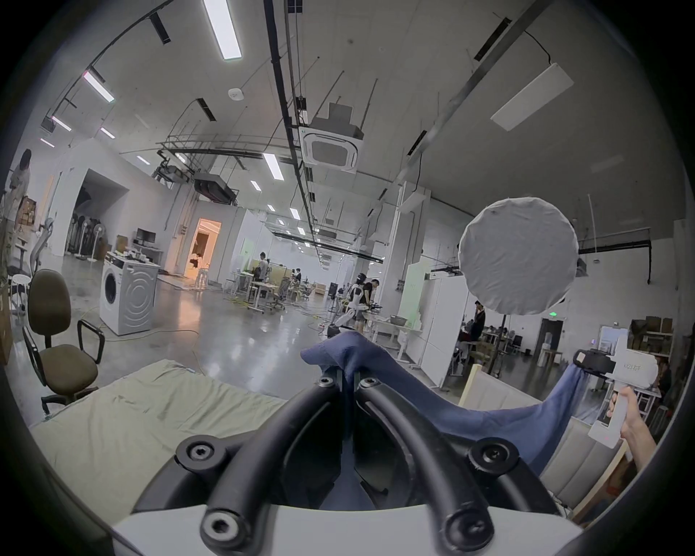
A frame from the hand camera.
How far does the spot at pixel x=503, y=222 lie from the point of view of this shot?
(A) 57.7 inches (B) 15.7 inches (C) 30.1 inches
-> C
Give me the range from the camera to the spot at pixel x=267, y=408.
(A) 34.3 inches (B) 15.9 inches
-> A
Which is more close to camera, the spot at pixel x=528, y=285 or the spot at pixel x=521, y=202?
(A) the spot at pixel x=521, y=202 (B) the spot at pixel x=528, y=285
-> A
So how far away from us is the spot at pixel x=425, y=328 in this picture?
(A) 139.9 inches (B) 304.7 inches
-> A
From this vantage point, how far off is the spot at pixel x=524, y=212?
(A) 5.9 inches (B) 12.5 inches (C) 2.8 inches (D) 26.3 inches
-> D
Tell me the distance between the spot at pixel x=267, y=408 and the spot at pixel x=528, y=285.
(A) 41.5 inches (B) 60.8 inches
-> B
